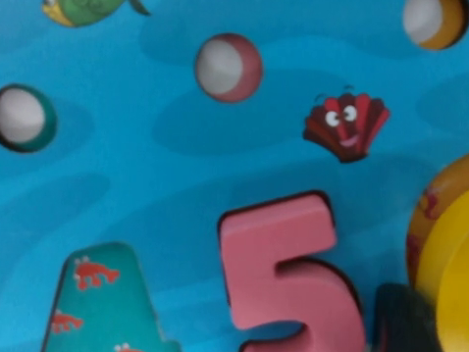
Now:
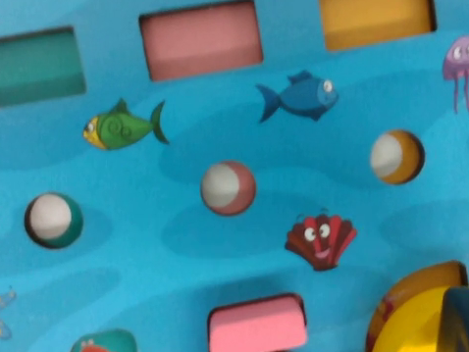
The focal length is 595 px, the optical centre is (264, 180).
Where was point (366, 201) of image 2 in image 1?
[400, 73]
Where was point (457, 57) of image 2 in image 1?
out of view
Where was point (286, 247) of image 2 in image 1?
[305, 136]
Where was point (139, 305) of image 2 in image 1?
[135, 214]
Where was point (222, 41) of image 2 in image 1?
out of view
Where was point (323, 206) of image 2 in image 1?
[347, 83]
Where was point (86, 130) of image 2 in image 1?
[46, 4]
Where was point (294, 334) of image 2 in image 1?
[321, 238]
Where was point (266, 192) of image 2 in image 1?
[276, 70]
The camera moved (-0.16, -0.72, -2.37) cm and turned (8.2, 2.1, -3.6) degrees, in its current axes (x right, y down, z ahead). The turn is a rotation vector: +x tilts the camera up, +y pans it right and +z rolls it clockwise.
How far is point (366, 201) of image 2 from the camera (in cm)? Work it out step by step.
Match in image 1: (400, 73)
Lens distortion: small
With the camera's turn undone = (400, 73) rotated by (-8.2, -2.1, 3.6) degrees = (379, 168)
Disparity in y = 168 − 201 = -33 px
Pixels from centre = 168 − 180 = -12 px
Depth = (focal length × move down − pixels from centre × move ahead) / disparity = (595 × (-0.72) − (-12) × (-2.37)) / (-33) = (-428.4 − 28.44) / (-33) = -456.84 / (-33) = 13.8 cm
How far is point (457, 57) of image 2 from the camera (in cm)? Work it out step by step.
Match in image 1: out of view, so can't triangulate
Depth by eye ≈ 13.8 cm
